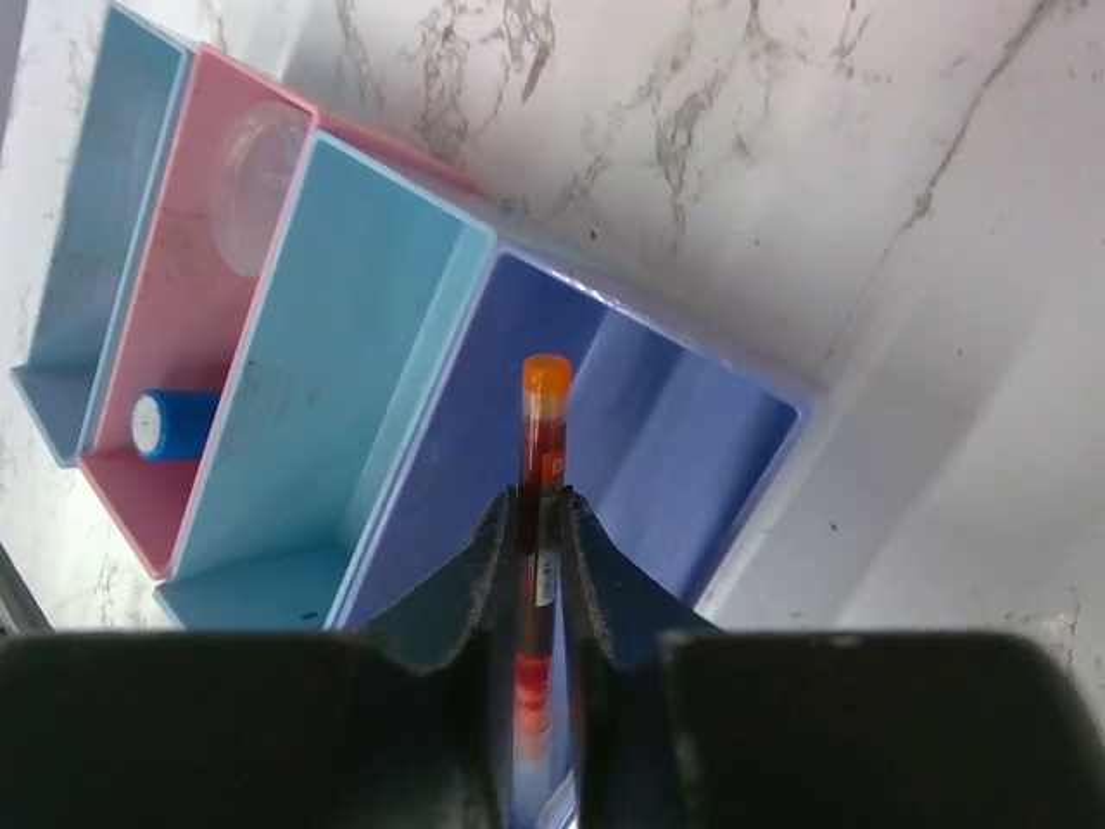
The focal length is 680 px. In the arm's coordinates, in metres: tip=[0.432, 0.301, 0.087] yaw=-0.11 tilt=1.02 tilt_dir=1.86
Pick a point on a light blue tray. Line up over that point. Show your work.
Light blue tray: pixel (140, 78)
Where the gripper would land: (665, 489)
Error right in the image ≈ -0.201 m
Error up in the image ≈ 0.163 m
Image right, in the arm's axes = (cos(yaw), sin(yaw)) = (cos(-0.11), sin(-0.11)) = (0.994, -0.110)
Image up, in the arm's axes = (-sin(yaw), cos(yaw)) = (0.110, 0.994)
Move = error right × image right + error up × image up = -0.201 × (0.994, -0.110) + 0.163 × (0.110, 0.994) = (-0.182, 0.184) m
Target = tip + move = (0.432, 0.301) + (-0.182, 0.184) = (0.250, 0.485) m
Distance to move = √((-0.182)² + 0.184²) = 0.259 m
Lined up already (within 0.02 m)? 0.259 ≥ 0.02, so no
